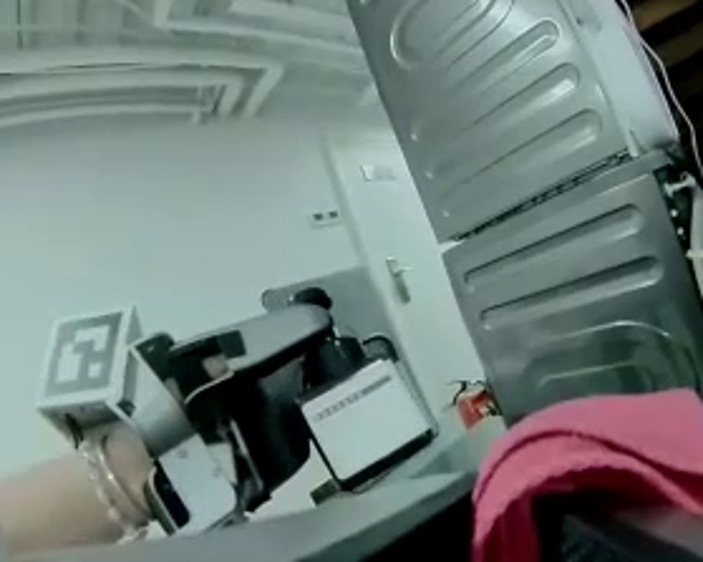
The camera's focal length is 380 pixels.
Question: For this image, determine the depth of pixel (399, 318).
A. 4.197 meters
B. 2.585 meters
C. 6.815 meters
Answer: B

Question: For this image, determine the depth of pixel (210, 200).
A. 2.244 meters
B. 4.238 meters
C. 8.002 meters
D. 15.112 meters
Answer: A

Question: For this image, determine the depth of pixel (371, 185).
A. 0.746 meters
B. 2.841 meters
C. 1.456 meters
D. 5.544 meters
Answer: B

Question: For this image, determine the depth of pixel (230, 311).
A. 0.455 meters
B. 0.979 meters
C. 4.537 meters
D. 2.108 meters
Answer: D

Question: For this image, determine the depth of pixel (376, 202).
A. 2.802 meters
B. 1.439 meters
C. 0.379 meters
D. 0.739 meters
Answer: A

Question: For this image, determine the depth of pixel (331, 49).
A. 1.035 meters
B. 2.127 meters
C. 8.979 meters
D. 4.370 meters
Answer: B

